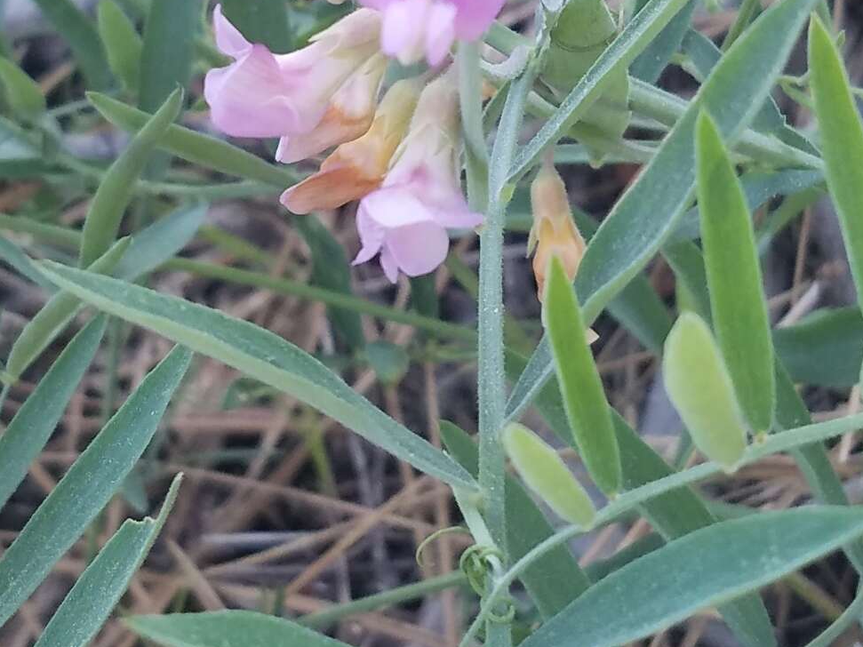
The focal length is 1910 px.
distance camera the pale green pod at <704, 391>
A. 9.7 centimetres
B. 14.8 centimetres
B

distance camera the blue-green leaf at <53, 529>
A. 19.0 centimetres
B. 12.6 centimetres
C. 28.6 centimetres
A

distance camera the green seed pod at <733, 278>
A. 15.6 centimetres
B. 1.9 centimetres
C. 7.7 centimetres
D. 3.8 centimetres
A

